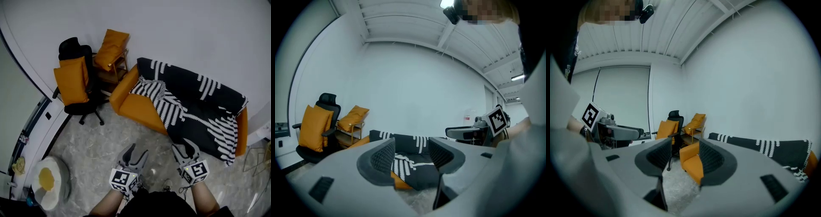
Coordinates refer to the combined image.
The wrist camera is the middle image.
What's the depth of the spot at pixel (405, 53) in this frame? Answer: Roughly 1.233 m.
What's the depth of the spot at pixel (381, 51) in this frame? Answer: Roughly 1.159 m.
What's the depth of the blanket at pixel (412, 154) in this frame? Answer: Roughly 0.912 m.
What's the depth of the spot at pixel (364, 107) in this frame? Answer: Roughly 1.028 m.
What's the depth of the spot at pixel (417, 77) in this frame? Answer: Roughly 1.205 m.
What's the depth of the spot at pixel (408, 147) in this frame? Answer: Roughly 0.966 m.
